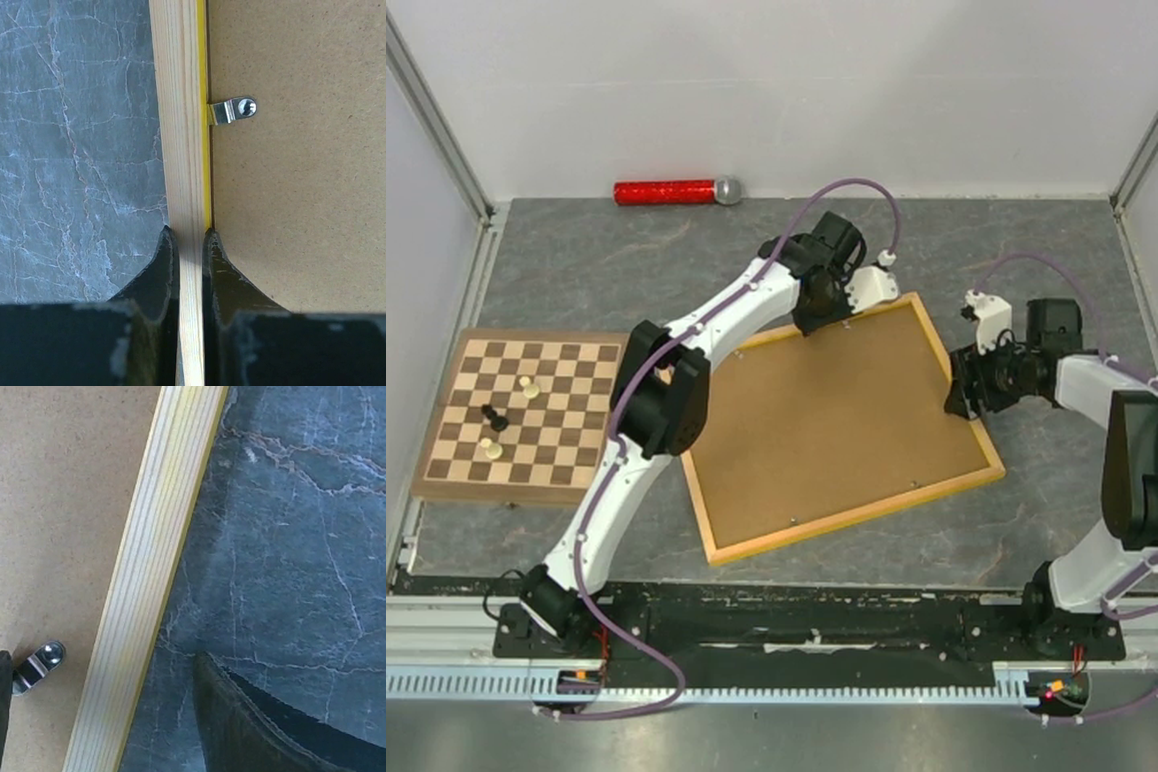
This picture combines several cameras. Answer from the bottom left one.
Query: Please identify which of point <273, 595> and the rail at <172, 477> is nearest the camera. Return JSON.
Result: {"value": "rail at <172, 477>"}
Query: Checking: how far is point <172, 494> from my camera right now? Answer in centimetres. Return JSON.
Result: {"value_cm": 13.1}
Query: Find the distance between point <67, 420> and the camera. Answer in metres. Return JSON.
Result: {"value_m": 0.138}
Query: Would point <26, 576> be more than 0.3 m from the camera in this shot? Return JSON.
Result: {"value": false}
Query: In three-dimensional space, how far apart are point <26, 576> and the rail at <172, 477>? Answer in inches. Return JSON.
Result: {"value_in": 2.1}
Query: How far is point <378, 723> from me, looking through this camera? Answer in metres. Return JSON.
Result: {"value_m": 0.155}
